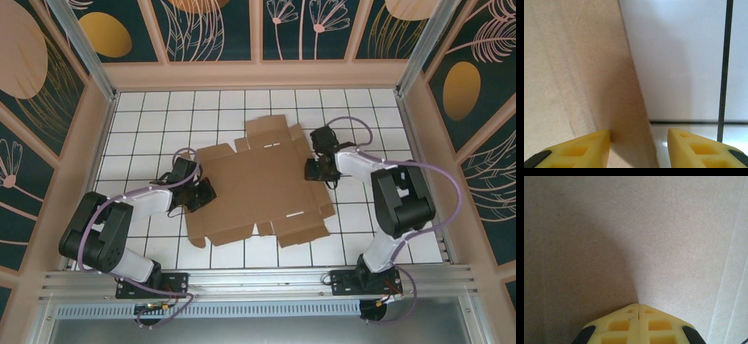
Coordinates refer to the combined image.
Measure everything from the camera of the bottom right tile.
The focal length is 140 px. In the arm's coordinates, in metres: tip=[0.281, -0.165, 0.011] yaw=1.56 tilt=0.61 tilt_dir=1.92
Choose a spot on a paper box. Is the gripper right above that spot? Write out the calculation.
Paper box: pixel (646, 239)
Where the gripper would land: (634, 308)
Offset right in the picture ≈ 0.008 m
Offset up in the picture ≈ 0.047 m
Picture right, in the arm's axes = (cos(yaw), sin(yaw)) = (cos(1.56), sin(1.56)) = (0.011, 1.000)
Picture up, in the arm's axes = (-sin(yaw), cos(yaw)) = (-1.000, 0.011)
Move = offset right × picture right + offset up × picture up = 0.008 × (0.011, 1.000) + 0.047 × (-1.000, 0.011) = (-0.047, 0.009) m
Target = tip + move = (0.281, -0.165) + (-0.047, 0.009) = (0.234, -0.156) m
Distance to move = √((-0.047)² + 0.009²) = 0.048 m
Lined up (within 0.02 m)? 0.048 ≥ 0.02, so no
